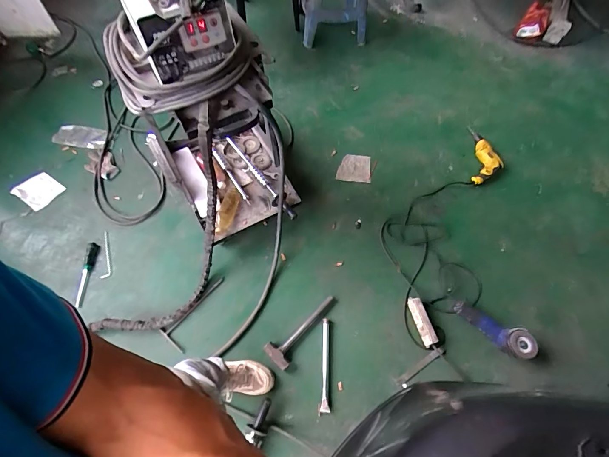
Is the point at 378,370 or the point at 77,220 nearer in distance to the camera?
the point at 378,370

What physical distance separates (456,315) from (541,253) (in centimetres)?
52.5

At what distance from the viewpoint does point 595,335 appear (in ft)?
4.499

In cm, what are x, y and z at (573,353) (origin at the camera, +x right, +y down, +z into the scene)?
(106.4, 49.4, 133.4)

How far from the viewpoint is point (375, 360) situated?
1.273 meters

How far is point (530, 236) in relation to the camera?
1.499 meters

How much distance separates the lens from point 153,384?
0.285 metres

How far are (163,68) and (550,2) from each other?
2.374m

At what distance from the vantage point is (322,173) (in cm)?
159.7

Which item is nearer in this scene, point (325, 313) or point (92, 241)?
point (325, 313)

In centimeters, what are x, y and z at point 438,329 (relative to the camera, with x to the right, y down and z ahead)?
(52.9, 39.8, 132.8)

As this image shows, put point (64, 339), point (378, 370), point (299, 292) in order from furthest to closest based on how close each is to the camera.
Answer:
point (299, 292) > point (378, 370) > point (64, 339)

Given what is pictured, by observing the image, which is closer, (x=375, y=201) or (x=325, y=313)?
(x=325, y=313)

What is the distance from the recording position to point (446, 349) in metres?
1.325

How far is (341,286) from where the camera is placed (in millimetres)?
1350

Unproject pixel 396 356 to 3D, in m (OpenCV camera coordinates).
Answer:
(0.350, 0.485, 1.280)

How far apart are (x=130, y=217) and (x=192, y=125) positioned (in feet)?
2.691

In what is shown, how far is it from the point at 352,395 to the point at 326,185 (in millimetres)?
880

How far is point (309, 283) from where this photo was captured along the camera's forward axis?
1395 millimetres

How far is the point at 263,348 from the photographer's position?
49.91 inches

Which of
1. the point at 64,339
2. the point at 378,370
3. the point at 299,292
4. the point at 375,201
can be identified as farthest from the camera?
the point at 375,201

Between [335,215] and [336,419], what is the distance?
2.613 feet

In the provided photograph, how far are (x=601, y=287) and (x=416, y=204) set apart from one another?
2.768 feet
